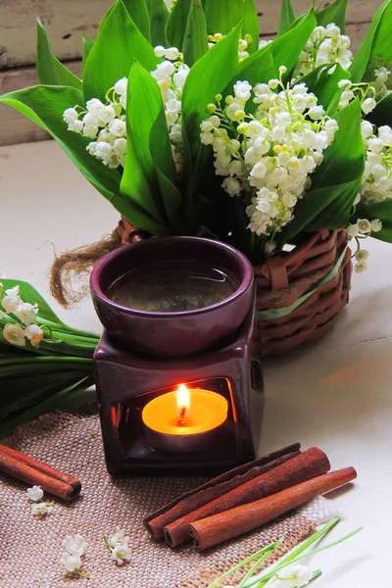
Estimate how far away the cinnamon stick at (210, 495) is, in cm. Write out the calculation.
Edges: (151, 536), (297, 443)
Real span ≈ 7.5 cm
Span in the image = √((297 - 151)² + (536 - 443)²) = 173 px
Focal length ≈ 1450 px
Distance from the camera = focal length · real span / span in the image = 1450 · 7.5 / 173 = 62.9 cm
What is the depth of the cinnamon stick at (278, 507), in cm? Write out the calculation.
Edges: (193, 538), (356, 473)
Real span ≈ 7.4 cm
Span in the image = √((356 - 193)² + (538 - 473)²) = 175 px
Distance from the camera = focal length · real span / span in the image = 1450 · 7.4 / 175 = 61.3 cm
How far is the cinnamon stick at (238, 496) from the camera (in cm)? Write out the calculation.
Edges: (164, 536), (326, 456)
Real span ≈ 7.8 cm
Span in the image = √((326 - 164)² + (536 - 456)²) = 181 px
Distance from the camera = focal length · real span / span in the image = 1450 · 7.8 / 181 = 62.5 cm
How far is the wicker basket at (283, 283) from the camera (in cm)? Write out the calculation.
Edges: (120, 243), (351, 257)
Real span ≈ 10.9 cm
Span in the image = √((351 - 120)² + (257 - 243)²) = 231 px
Distance from the camera = focal length · real span / span in the image = 1450 · 10.9 / 231 = 68.4 cm
